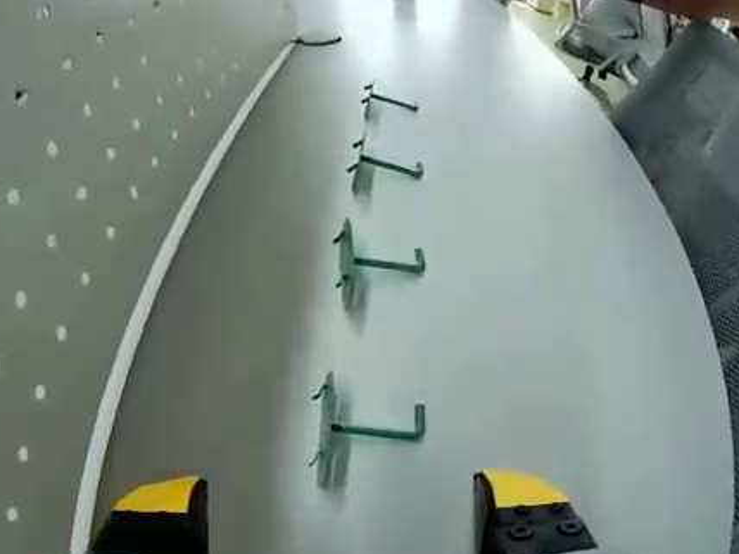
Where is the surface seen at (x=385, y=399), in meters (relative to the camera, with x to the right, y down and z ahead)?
(0.007, 0.050, 0.145)

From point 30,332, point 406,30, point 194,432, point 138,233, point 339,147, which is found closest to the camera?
point 30,332

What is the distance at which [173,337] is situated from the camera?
15.8 centimetres

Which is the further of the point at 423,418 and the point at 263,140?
the point at 263,140

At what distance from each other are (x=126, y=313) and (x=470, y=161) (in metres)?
0.228

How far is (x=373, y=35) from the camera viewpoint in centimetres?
39.8

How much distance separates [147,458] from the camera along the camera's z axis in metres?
0.123

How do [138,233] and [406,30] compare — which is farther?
[406,30]

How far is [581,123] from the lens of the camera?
0.287m

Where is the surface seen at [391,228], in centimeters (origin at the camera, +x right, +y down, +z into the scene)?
(1.2, -2.6, 19.8)

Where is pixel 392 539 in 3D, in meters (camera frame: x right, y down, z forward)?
(0.011, 0.098, 0.112)

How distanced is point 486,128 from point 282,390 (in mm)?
241

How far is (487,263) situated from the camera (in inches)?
7.32

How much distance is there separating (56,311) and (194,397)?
0.236 ft

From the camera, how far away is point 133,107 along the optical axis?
0.448 feet

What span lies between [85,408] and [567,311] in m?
0.236

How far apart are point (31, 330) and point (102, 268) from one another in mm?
49

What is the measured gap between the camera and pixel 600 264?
0.188m

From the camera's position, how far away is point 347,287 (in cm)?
16.9

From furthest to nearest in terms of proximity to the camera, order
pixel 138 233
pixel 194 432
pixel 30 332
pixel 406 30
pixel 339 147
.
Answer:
pixel 406 30 > pixel 339 147 > pixel 138 233 > pixel 194 432 > pixel 30 332

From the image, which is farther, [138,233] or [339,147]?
[339,147]

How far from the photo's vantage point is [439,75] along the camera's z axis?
12.66 inches

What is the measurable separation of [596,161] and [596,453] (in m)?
0.230
